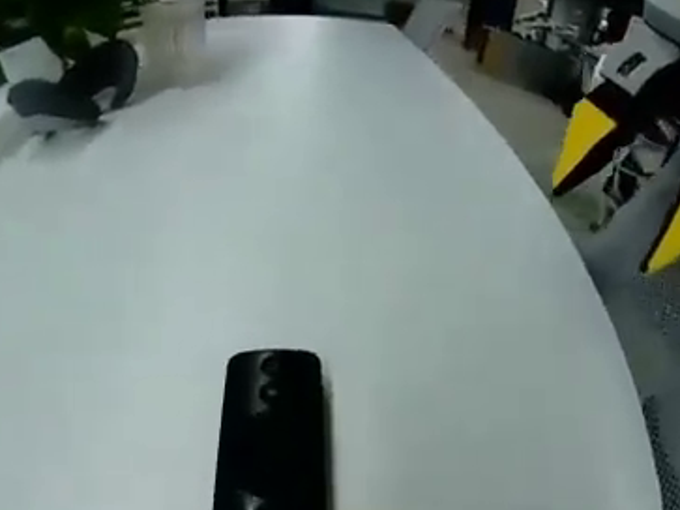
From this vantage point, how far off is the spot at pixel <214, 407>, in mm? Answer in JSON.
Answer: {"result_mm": 141}
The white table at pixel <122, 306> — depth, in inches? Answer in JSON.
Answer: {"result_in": 6.9}
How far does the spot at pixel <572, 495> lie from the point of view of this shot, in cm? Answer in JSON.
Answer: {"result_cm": 12.6}
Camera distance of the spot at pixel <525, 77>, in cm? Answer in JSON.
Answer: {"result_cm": 383.9}
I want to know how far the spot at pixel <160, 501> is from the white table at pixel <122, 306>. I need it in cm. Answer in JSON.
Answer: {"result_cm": 10.2}
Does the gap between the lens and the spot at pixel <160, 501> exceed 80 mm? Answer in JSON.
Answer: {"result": true}
